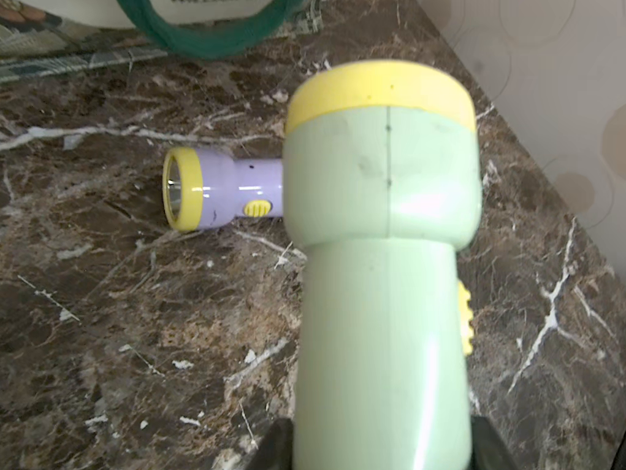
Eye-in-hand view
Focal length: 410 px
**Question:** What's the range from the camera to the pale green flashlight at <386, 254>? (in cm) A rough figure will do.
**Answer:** 8 cm

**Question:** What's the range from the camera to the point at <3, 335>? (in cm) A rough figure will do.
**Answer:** 22 cm

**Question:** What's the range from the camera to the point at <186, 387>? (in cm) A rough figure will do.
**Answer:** 23 cm

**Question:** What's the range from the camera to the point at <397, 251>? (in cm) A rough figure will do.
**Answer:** 8 cm

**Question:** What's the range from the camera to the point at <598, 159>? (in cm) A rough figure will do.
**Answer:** 49 cm

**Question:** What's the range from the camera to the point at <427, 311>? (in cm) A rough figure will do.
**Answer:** 8 cm

